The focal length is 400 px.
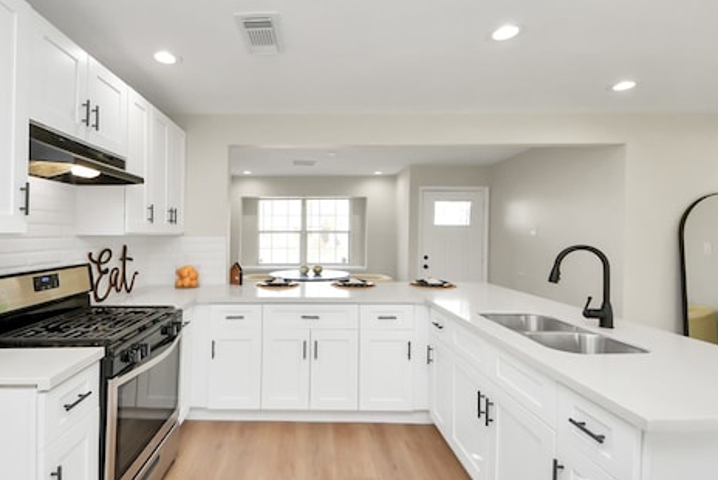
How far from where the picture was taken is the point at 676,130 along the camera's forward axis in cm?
389

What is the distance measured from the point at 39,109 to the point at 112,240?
1.44 meters

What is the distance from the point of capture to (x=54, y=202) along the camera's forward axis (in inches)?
80.6

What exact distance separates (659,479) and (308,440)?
1.99 meters

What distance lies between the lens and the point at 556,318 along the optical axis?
238 centimetres

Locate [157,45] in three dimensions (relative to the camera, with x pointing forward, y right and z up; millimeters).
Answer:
(2091, -1151, 1102)

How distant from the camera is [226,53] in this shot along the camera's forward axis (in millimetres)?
2236

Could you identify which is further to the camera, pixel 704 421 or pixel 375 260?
pixel 375 260

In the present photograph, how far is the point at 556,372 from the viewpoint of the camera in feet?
4.79

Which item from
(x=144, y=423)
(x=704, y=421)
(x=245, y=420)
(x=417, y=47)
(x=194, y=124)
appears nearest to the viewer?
(x=704, y=421)

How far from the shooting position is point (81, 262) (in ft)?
7.59

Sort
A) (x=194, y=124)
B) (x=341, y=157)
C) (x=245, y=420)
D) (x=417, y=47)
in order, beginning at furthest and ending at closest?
(x=341, y=157) → (x=194, y=124) → (x=245, y=420) → (x=417, y=47)

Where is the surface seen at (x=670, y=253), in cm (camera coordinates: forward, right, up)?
(395, 270, -10)

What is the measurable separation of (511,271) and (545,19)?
4.37 m

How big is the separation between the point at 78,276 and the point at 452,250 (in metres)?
5.46

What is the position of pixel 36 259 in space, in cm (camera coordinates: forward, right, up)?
(191, -170, -10)

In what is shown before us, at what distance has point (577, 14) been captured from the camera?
6.65ft

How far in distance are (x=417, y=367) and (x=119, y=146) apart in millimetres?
2449

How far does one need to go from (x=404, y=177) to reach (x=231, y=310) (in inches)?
186

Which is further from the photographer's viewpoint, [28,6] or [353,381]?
[353,381]

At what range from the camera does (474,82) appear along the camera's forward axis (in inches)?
114

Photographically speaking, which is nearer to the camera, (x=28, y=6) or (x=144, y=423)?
(x=28, y=6)

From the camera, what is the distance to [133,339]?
1678 mm
